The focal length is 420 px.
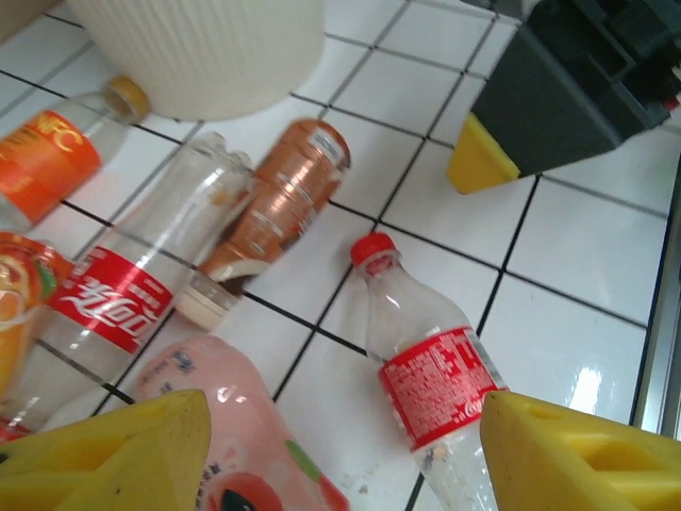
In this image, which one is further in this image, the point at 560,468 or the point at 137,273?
the point at 137,273

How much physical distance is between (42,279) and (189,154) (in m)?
0.131

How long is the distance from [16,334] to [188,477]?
0.820ft

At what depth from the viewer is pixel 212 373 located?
8.57 inches

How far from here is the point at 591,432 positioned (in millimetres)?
71

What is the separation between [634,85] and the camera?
0.175 m

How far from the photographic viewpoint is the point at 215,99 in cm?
37.6

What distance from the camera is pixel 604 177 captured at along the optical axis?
13.43 inches

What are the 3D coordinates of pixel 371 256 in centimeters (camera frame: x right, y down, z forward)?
(2.1, -0.1, 26.7)

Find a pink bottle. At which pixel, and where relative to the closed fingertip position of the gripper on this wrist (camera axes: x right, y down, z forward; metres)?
(228,426), offset (-0.056, 0.049, 0.112)

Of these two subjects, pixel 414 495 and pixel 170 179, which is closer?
pixel 414 495

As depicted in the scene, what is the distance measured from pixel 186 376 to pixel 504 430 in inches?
6.78

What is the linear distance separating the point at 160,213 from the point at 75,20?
1.269 ft

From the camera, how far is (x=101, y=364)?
25.0cm

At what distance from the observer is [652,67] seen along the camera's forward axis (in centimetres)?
16.4

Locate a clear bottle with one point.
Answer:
[430, 373]

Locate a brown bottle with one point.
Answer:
(282, 202)

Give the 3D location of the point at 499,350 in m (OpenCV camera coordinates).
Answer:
(0.106, 0.061, 0.276)

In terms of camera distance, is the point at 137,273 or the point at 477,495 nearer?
the point at 477,495

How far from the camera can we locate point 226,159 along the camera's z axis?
12.41 inches
